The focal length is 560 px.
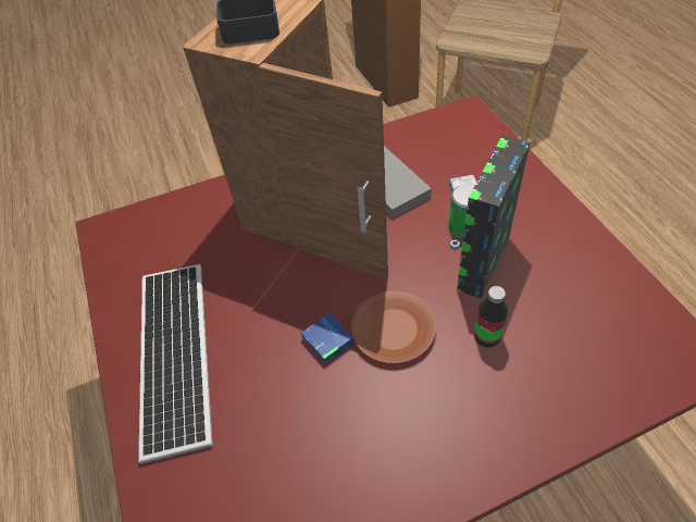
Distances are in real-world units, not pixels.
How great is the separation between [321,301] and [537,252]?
50.5cm

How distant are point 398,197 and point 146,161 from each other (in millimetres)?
1626

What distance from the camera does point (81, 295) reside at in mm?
2133

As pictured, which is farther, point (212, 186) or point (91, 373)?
point (91, 373)

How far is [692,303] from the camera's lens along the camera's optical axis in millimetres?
1900

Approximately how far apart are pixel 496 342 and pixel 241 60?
71.0 cm

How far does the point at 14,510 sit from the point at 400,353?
50.95 inches

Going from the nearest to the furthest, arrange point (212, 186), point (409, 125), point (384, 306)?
1. point (384, 306)
2. point (212, 186)
3. point (409, 125)

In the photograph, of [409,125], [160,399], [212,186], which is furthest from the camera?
[409,125]

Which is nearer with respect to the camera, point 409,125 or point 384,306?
point 384,306

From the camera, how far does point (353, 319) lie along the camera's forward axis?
3.856 feet

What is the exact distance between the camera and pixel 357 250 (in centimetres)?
122.2

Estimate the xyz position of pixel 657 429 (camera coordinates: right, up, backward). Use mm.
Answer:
(924, -502, -1642)

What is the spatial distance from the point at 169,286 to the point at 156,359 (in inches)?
7.19

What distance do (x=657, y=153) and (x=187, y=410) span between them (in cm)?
222.6

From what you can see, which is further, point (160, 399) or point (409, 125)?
point (409, 125)

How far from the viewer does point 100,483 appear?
5.527ft

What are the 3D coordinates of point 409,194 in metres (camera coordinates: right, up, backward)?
(0.151, 0.164, -1.372)

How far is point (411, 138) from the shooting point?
5.097ft

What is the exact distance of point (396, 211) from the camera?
135.9 centimetres

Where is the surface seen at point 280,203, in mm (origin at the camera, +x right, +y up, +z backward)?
(-147, 125, -1237)

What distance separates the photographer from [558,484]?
1569mm

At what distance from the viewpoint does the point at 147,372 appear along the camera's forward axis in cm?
113.6
